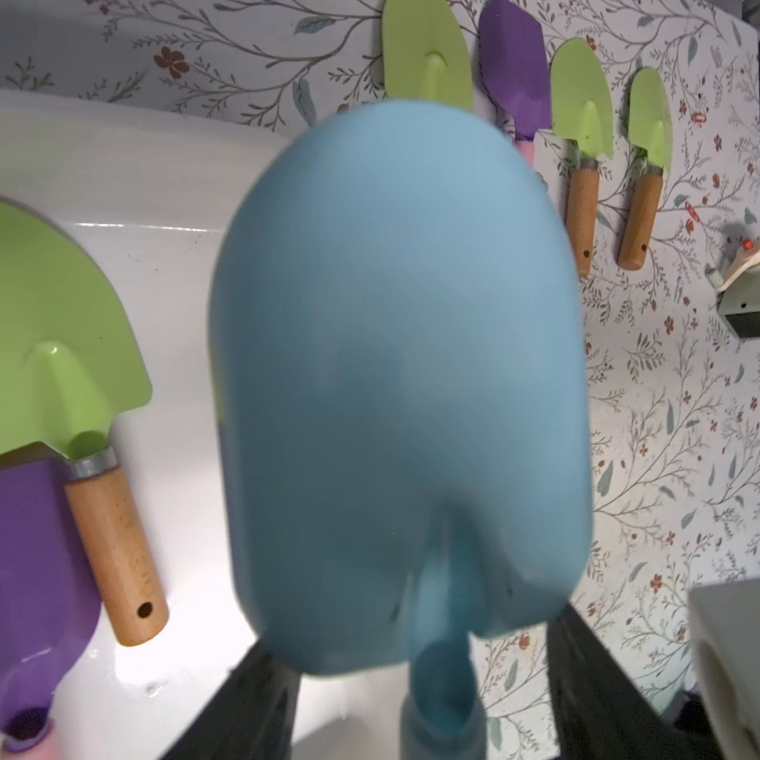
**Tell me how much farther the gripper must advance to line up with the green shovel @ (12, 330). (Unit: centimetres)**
Around 10 cm to go.

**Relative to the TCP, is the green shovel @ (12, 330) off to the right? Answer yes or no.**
no

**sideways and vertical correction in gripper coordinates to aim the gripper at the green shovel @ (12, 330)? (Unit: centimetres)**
Go 16 cm left and 3 cm up.

